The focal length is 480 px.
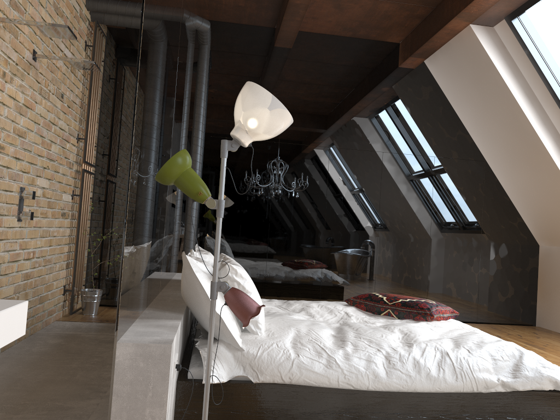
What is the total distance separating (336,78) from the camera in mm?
5838

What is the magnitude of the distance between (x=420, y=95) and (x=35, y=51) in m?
4.28

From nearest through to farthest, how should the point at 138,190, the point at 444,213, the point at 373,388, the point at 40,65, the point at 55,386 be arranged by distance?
the point at 138,190
the point at 373,388
the point at 55,386
the point at 40,65
the point at 444,213

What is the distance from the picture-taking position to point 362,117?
19.2 ft

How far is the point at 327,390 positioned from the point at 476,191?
171 inches

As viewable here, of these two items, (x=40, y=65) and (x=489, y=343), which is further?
(x=40, y=65)

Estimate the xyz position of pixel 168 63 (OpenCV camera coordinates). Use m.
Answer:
(-0.64, -0.84, 2.79)

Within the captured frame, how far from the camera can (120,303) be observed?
1855 millimetres

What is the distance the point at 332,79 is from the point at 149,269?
396cm

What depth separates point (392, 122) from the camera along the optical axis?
5.91 meters

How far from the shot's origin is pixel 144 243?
2.38 meters

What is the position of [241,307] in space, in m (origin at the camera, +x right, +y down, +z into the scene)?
(-0.16, 0.40, 1.98)

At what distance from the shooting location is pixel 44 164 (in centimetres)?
387

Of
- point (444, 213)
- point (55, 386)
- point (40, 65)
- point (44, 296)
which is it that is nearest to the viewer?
point (55, 386)

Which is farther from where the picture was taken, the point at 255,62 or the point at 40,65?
the point at 255,62

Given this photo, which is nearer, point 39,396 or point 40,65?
point 39,396

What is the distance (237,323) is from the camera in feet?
8.37

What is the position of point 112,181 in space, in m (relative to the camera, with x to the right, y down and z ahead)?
(-1.88, -0.32, 5.46)

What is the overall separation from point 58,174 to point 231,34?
2646mm

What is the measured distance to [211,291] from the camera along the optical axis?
79.4 inches

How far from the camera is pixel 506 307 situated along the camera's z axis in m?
6.02

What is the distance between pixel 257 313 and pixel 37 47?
285cm

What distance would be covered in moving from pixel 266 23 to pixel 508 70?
8.86 feet
